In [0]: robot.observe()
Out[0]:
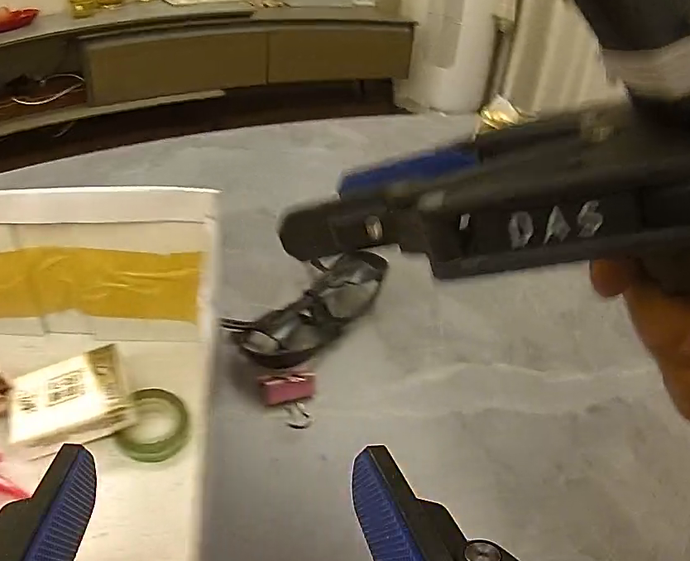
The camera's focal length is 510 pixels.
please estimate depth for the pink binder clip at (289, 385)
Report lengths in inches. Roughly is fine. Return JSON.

{"answer_in": 12}

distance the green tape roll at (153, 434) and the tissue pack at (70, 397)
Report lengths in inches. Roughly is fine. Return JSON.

{"answer_in": 2}

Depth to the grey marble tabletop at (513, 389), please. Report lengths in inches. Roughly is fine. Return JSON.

{"answer_in": 14}

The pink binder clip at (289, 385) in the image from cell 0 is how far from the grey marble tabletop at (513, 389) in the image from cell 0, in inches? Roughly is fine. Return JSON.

{"answer_in": 7}

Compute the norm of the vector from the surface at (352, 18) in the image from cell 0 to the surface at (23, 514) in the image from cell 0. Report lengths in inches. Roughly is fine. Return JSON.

{"answer_in": 72}

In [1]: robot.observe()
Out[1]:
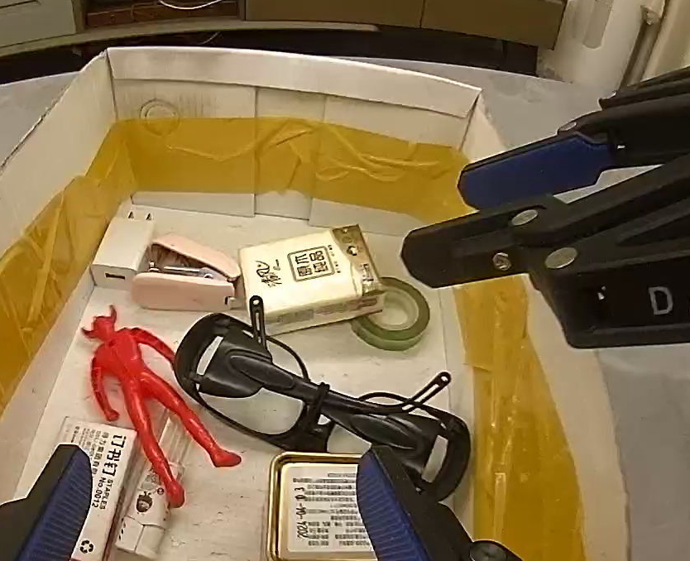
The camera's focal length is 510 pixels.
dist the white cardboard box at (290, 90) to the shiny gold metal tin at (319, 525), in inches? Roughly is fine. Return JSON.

{"answer_in": 9}

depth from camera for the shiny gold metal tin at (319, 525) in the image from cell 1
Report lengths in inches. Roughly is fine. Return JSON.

{"answer_in": 7}

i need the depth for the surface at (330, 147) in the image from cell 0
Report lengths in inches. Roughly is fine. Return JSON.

{"answer_in": 24}

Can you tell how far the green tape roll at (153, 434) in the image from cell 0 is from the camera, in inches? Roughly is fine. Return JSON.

{"answer_in": 11}

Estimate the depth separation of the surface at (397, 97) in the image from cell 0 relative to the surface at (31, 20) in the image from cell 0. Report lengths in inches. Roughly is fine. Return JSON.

{"answer_in": 30}

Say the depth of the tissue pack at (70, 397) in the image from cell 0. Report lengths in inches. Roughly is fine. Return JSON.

{"answer_in": 10}

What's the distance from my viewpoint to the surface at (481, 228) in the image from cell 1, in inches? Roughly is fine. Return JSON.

{"answer_in": 5}

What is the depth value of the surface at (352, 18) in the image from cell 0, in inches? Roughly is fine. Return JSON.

{"answer_in": 64}

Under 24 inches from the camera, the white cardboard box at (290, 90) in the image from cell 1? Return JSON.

{"answer": true}

